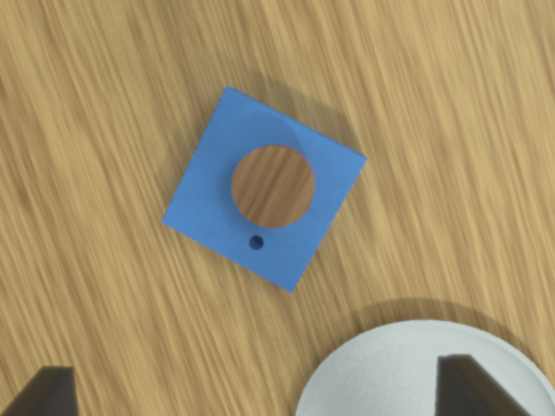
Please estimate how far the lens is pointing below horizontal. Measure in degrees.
79 degrees
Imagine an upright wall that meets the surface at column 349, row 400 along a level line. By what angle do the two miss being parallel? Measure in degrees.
90 degrees
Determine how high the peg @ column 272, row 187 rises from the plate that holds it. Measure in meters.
0.02 meters
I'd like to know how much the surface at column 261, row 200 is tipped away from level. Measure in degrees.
0 degrees
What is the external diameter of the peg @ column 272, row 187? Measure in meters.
0.04 meters
